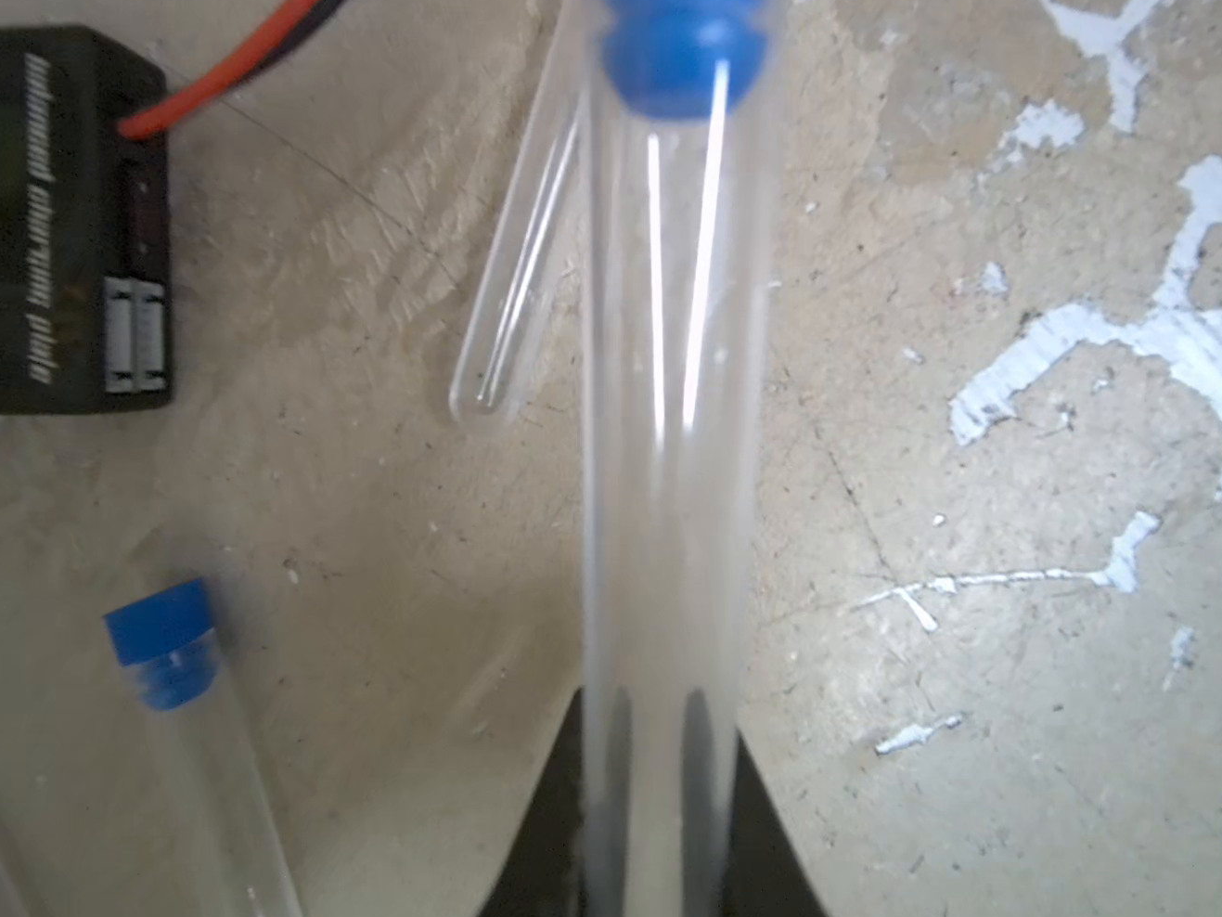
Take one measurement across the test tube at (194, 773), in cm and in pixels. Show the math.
Real size ≈ 2.1 cm
Opposite edges: (163, 783), (253, 756)
Size in the image = sqrt((253 - 163)^2 + (783 - 756)^2) = 94 px
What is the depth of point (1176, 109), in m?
0.121
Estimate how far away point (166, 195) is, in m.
0.129
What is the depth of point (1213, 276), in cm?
12.1
